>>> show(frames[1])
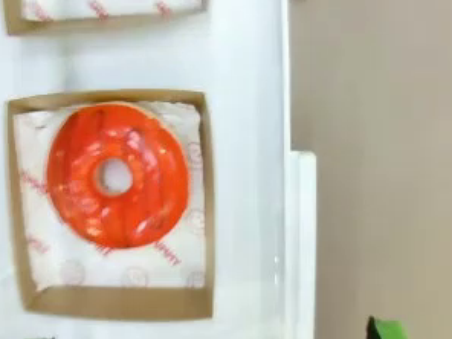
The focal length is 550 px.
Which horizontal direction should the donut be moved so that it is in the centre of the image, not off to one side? right
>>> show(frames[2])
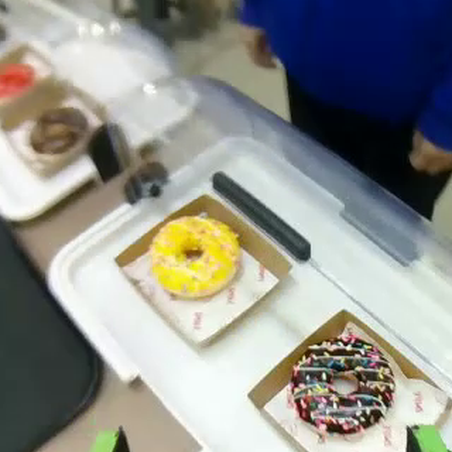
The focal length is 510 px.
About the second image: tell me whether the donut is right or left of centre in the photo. right
